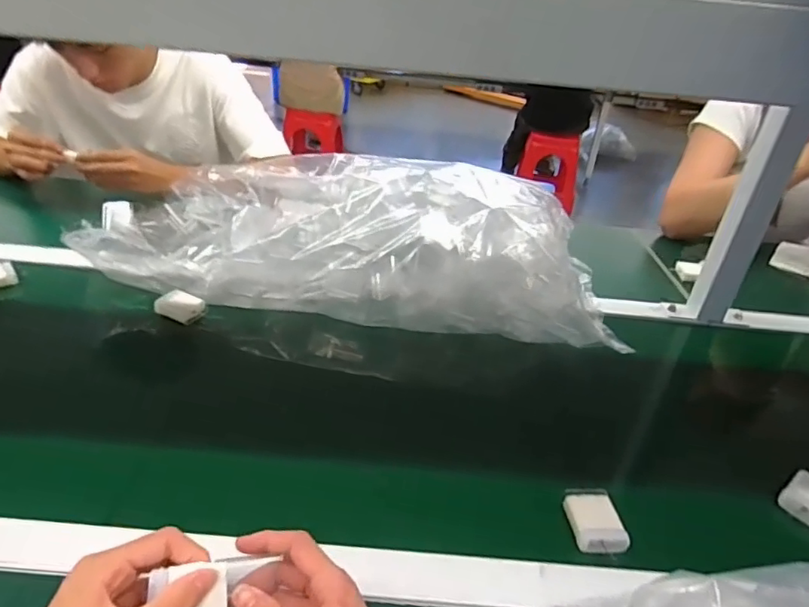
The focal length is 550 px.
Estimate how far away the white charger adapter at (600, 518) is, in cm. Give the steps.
Opposite edges: (566, 491), (627, 549)
True span: about 7.4 cm
Span in the image = sqrt((627 - 566)^2 + (549 - 491)^2) = 84 px
Distance = focal length * true span / span in the image = 550 * 7.4 / 84 = 48.5 cm
